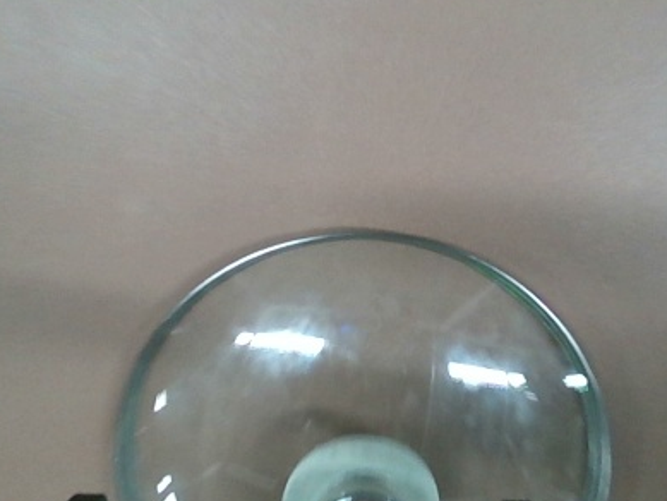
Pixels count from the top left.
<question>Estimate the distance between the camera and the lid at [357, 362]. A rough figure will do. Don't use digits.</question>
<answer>thirty-one centimetres</answer>
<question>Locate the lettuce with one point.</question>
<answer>no lettuce visible</answer>
